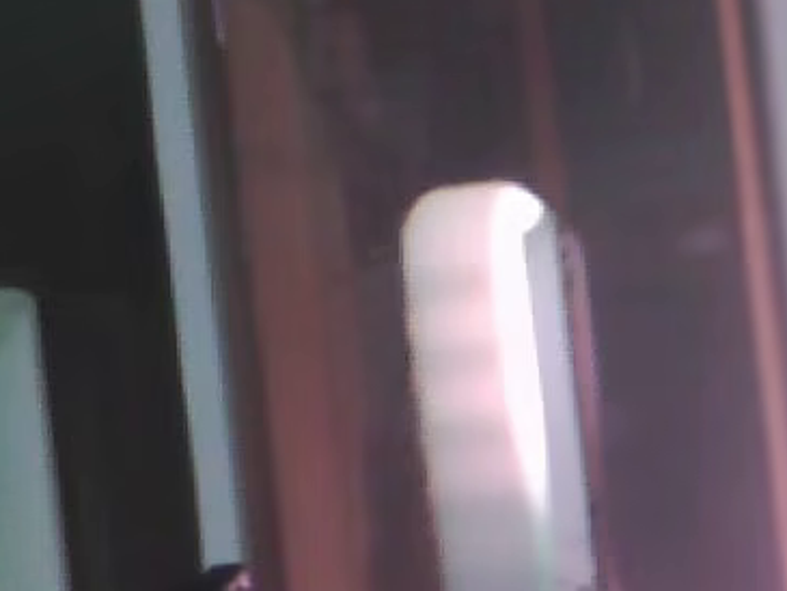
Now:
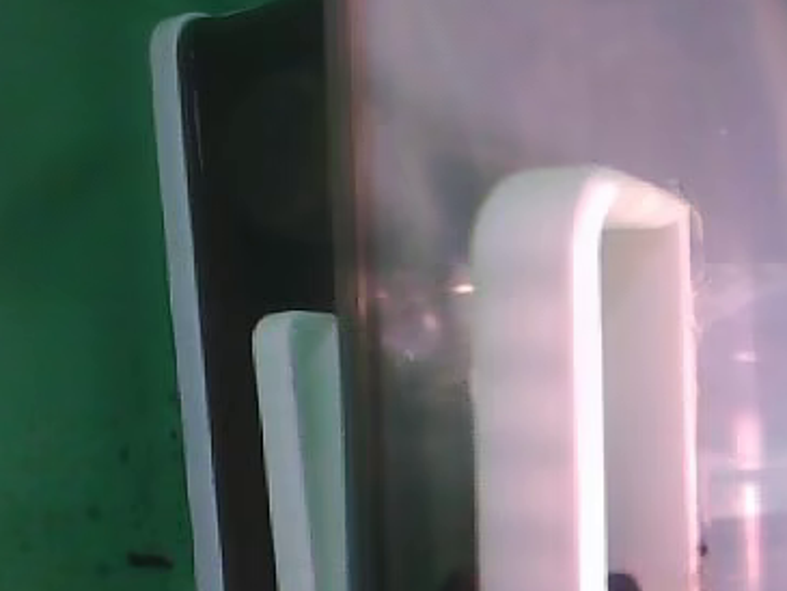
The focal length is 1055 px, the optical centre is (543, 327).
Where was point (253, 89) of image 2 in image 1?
out of view
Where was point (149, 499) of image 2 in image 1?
out of view
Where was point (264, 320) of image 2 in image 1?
out of view
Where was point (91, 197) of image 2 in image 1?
out of view
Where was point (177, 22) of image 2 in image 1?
out of view
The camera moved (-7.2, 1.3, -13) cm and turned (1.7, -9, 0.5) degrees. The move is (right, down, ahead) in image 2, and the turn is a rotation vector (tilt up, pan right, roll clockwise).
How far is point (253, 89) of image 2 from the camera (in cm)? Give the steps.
Same point in image 1: out of view, so can't triangulate
Depth by eye ≈ 36.7 cm
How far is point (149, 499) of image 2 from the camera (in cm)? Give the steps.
Same point in image 1: out of view, so can't triangulate
Depth by eye ≈ 37.1 cm
